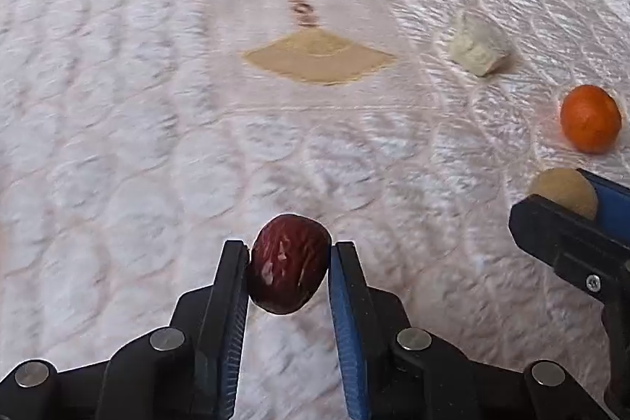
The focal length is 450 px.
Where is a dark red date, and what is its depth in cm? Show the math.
Pixel: (289, 272)
Opposite edges: (271, 313), (304, 216)
Size in pixels = √((304 − 271)² + (313 − 216)²) = 102 px
True size ≈ 2.8 cm
Depth = focal length × true size ÷ size in pixels = 450 × 2.8 ÷ 102 = 12.4 cm
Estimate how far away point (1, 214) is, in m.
0.163
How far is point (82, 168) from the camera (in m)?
0.179
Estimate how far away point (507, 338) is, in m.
0.141
